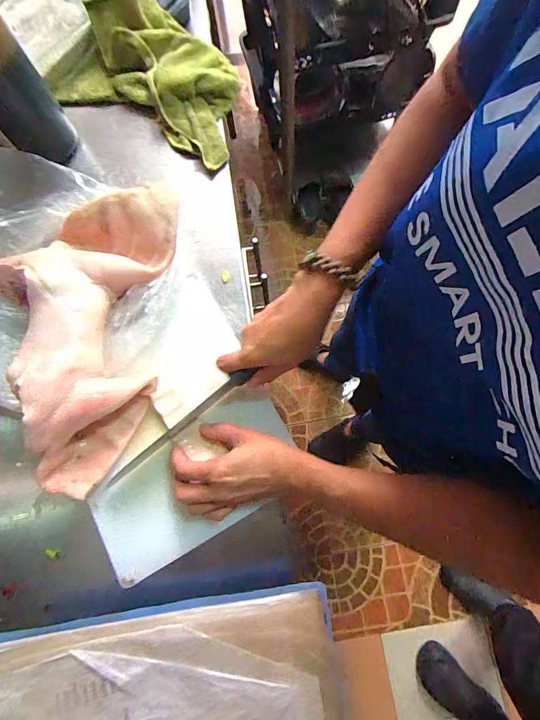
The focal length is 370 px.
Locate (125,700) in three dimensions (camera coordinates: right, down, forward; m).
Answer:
(-0.116, 0.274, 0.312)

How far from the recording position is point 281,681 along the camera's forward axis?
30.9 cm

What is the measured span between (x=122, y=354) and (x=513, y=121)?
0.390 meters

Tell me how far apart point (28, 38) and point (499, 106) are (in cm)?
60.7

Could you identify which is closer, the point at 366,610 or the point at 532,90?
the point at 532,90

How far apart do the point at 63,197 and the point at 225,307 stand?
0.746 feet

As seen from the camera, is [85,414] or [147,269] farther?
[147,269]

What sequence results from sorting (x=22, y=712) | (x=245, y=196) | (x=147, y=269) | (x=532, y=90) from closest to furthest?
(x=532, y=90)
(x=22, y=712)
(x=147, y=269)
(x=245, y=196)

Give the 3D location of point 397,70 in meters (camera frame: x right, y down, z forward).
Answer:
(0.416, -0.939, 1.184)

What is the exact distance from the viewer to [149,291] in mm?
417

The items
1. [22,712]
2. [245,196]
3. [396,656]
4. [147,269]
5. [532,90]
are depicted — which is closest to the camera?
[532,90]

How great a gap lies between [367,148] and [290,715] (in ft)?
5.191

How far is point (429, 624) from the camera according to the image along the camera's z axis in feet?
3.439

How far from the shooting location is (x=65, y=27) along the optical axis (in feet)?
1.653

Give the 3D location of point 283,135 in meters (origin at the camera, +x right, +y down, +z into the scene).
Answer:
(0.050, -0.784, 1.296)

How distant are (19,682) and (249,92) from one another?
5.905 ft

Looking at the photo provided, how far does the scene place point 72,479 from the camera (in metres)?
0.383

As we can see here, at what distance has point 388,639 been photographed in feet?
3.446

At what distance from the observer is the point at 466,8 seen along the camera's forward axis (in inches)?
38.59

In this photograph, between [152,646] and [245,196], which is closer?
[152,646]

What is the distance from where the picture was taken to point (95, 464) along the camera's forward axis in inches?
15.45

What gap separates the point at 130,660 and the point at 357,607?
0.963 m

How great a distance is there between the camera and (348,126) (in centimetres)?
130.7
